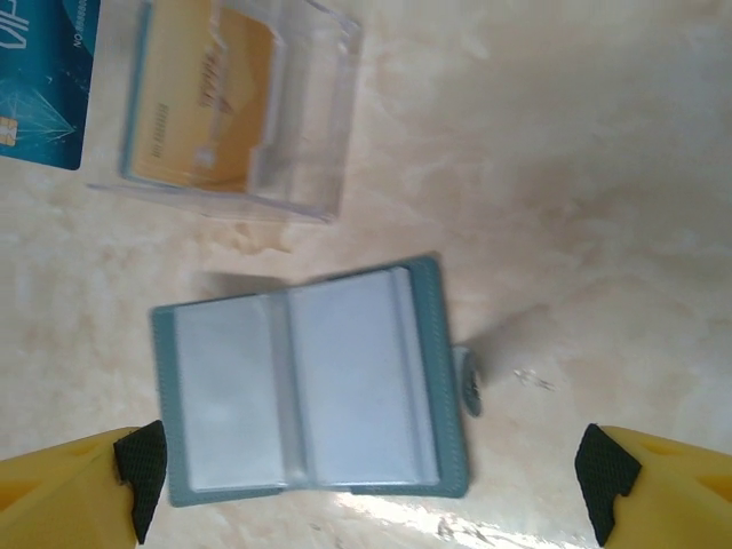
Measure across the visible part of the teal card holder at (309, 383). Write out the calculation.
Physical span ~ 10.1 cm
Edges: (303, 285), (324, 489)
Apparent span = sqrt((324 - 303)**2 + (489 - 285)**2) = 205 px
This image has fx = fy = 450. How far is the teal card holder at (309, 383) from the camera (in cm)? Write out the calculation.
Depth = focal length * physical span / apparent span = 450 * 10.1 / 205 = 22.2 cm
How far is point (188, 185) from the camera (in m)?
0.217
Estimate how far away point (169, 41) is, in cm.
20.4
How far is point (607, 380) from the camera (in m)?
0.170
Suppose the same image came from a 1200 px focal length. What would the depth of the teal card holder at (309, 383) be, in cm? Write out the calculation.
Depth = focal length * physical span / apparent span = 1200 * 10.1 / 205 = 59.1 cm
